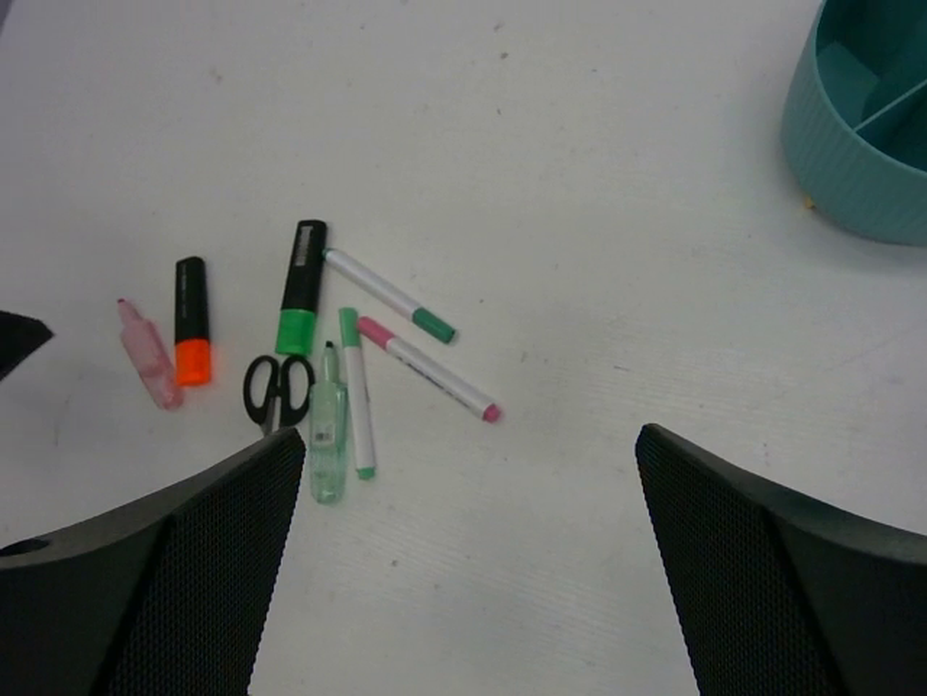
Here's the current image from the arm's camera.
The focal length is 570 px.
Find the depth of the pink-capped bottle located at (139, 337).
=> 45.2 centimetres.
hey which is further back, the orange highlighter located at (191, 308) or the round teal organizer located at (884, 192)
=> The orange highlighter.
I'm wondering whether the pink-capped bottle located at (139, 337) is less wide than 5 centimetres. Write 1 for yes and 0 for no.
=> 1
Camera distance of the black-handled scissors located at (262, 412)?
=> 41.8 centimetres.
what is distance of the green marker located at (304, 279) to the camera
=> 41.9 centimetres.
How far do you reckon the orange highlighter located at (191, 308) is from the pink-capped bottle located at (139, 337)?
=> 5.3 centimetres.
